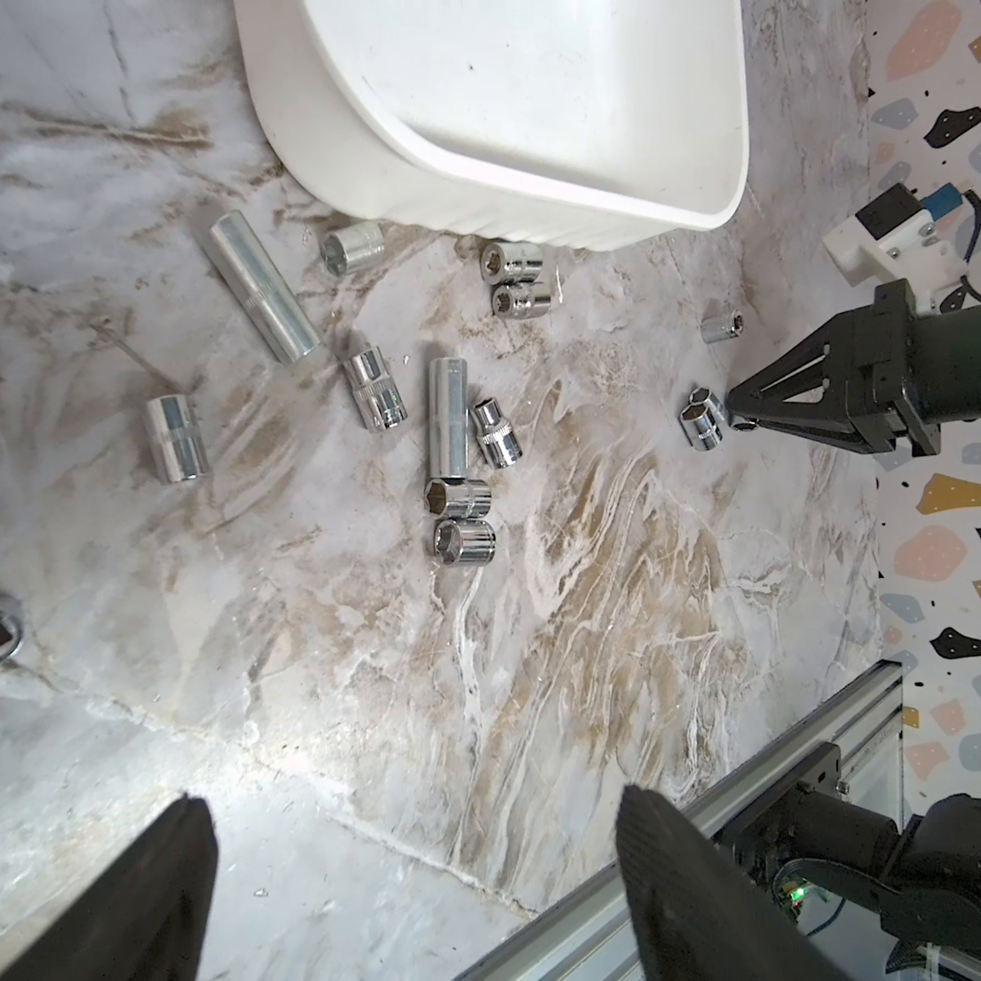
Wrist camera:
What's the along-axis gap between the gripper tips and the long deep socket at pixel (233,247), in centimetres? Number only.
13.4

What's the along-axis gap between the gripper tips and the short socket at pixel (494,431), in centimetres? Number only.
17.3

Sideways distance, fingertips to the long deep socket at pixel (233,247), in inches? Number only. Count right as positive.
-2.4

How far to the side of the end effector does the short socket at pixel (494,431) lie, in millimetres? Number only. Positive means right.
34

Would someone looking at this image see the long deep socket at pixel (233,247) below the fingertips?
no

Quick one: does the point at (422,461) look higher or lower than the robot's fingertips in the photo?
higher

